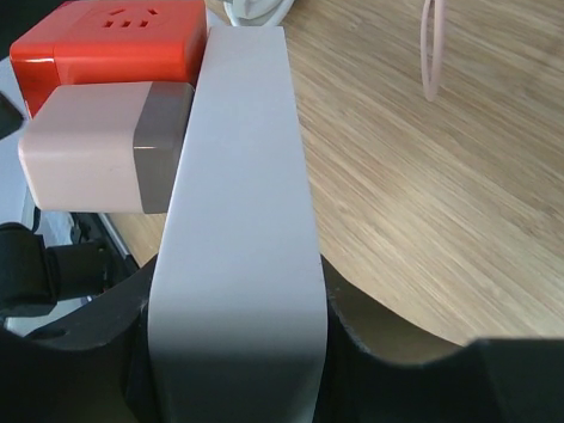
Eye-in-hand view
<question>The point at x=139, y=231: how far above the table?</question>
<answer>0 millimetres</answer>
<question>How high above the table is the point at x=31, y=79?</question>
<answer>188 millimetres</answer>
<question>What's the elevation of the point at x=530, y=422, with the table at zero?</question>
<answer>202 millimetres</answer>
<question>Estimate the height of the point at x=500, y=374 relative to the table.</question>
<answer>201 millimetres</answer>
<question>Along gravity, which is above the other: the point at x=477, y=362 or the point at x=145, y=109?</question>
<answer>the point at x=477, y=362</answer>
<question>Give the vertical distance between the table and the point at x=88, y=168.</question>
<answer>187 millimetres</answer>
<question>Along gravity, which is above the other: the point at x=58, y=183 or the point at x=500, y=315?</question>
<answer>the point at x=58, y=183</answer>
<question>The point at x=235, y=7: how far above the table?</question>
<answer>43 millimetres</answer>
